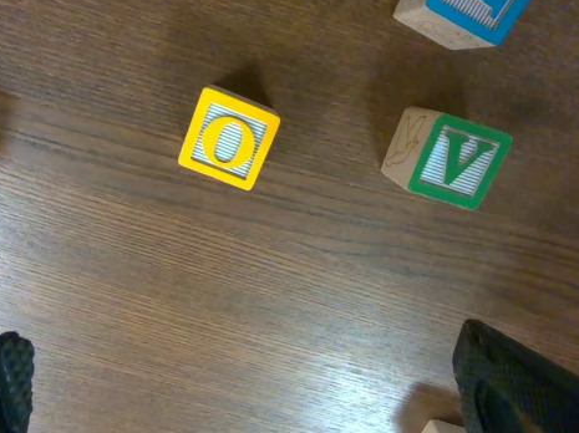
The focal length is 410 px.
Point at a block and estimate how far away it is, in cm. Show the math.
Pixel: (447, 152)
Opposite edges: (393, 140), (494, 174)
Span in the image = sqrt((494 - 393)^2 + (174 - 140)^2) = 107 px
Actual span ≈ 4.0 cm
Depth = focal length * actual span / span in the image = 410 * 4.0 / 107 = 15.3 cm
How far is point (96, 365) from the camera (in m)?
0.22
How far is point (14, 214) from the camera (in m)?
0.19
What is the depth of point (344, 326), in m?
0.21
